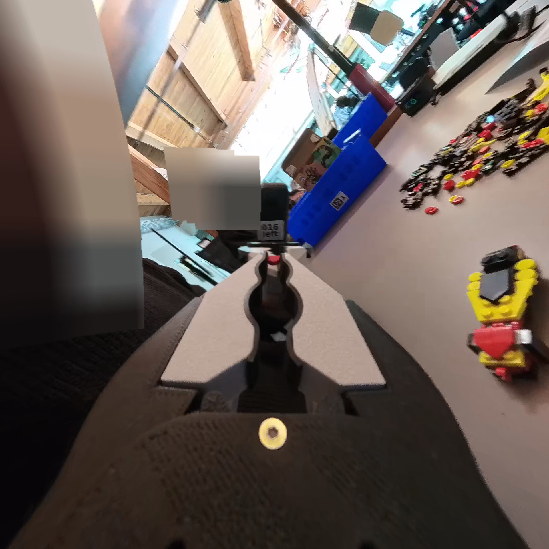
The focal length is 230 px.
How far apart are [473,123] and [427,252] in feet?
0.74

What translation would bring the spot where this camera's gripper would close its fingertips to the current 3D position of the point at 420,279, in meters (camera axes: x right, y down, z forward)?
(0.135, 0.019, 0.060)

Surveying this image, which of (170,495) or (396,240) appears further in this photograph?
(396,240)

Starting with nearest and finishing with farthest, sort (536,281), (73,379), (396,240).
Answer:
1. (536,281)
2. (73,379)
3. (396,240)

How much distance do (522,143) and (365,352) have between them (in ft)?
0.91

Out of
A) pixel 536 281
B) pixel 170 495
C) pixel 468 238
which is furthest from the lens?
pixel 468 238

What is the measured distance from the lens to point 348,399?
0.200 ft

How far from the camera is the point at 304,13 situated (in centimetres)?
470.6

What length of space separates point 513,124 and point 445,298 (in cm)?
20.6

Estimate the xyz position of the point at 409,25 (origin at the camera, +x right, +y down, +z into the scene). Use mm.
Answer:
(1364, -2518, 2330)

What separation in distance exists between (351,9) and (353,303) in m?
7.43

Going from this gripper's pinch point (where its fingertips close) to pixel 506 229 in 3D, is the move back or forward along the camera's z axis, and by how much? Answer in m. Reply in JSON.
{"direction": "forward", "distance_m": 0.019}

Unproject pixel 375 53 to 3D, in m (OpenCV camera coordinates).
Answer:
(1.804, -3.958, 4.133)

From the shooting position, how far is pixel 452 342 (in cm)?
15.2

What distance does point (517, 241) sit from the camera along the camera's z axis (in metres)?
0.16

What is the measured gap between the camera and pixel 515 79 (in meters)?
0.30

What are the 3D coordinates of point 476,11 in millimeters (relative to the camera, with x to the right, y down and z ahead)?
(1468, -1915, 1676)

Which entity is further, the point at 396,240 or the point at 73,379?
the point at 396,240

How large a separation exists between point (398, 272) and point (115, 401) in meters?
0.26

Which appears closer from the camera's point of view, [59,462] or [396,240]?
[59,462]

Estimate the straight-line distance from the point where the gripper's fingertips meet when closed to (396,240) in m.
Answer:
0.21

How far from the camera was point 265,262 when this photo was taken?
12.4 centimetres

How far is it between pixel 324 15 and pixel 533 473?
714.2 cm

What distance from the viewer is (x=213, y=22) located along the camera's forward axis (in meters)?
3.65

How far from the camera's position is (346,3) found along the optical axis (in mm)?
4932

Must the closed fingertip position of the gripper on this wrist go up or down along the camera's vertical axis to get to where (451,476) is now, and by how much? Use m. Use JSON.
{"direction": "down", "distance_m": 0.056}

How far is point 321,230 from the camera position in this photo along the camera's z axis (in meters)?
0.62
